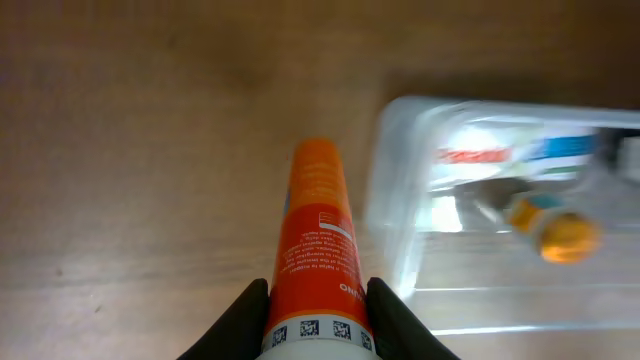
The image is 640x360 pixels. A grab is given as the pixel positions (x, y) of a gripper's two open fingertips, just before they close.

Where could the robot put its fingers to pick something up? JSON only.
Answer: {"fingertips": [[516, 253], [572, 191]]}

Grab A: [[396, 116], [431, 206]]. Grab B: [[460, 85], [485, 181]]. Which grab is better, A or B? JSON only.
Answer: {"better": "B", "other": "off_balance"}

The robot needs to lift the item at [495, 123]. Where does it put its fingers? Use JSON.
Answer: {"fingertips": [[482, 183], [487, 85]]}

